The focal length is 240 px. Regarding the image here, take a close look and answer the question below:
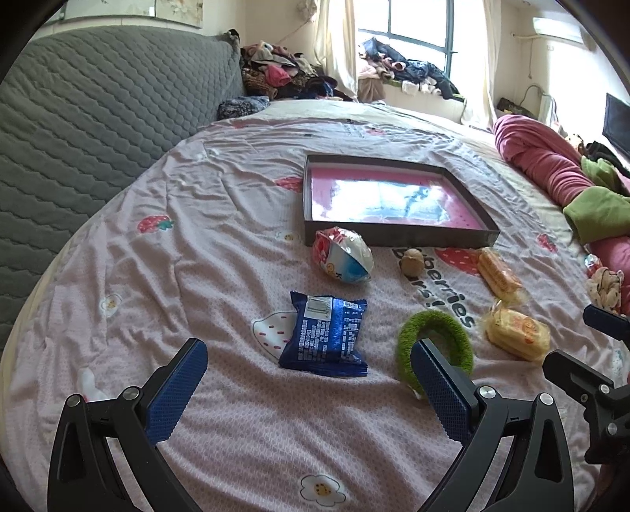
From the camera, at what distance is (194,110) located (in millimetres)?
769

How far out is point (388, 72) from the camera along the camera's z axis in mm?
1934

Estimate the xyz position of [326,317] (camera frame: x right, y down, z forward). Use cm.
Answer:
(1.2, 3.9, 19.5)

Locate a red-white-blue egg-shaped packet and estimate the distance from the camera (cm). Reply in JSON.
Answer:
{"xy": [343, 256], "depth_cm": 23.1}

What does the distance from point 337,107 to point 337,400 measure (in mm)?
1394

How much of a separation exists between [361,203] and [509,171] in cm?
74.2

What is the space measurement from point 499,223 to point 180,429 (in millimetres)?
547

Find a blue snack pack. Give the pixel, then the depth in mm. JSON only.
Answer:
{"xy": [324, 335], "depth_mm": 186}

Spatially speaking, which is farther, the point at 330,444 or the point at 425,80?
the point at 425,80

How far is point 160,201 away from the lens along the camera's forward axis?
1.203 feet

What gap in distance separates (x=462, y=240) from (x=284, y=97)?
172.5 centimetres

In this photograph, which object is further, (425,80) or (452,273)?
(425,80)

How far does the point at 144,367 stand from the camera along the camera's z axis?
0.172 metres

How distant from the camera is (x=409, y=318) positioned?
8.61 inches

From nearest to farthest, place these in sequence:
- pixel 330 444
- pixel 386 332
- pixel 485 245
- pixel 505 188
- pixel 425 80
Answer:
1. pixel 330 444
2. pixel 386 332
3. pixel 485 245
4. pixel 505 188
5. pixel 425 80

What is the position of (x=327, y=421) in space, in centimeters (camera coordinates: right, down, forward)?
(1.2, 11.0, 15.2)

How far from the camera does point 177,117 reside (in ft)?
2.198

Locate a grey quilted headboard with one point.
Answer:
[98,106]

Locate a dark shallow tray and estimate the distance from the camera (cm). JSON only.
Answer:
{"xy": [398, 236], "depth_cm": 29.7}

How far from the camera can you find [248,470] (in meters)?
0.122

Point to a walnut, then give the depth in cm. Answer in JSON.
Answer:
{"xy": [412, 261], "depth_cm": 25.7}

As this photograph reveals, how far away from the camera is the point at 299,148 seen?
517mm

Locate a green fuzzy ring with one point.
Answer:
[435, 347]
